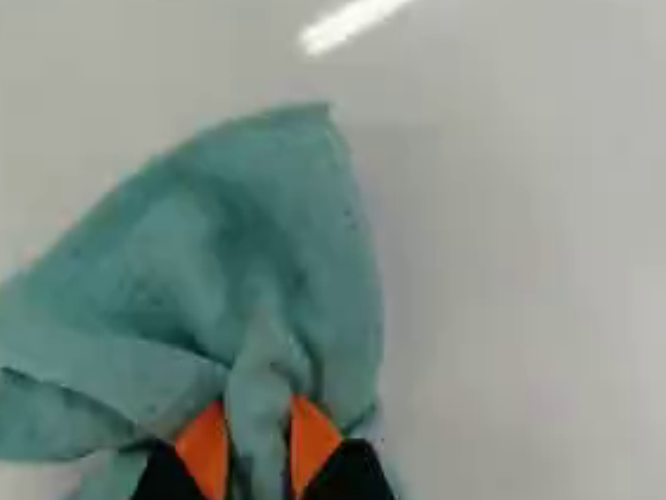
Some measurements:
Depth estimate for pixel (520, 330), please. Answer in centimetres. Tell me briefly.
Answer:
Maybe 21.7 cm.
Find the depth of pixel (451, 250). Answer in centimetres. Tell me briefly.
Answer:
Roughly 22.0 cm from the viewpoint.
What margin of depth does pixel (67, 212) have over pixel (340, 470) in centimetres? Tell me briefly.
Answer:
Around 9.7 cm, I think.
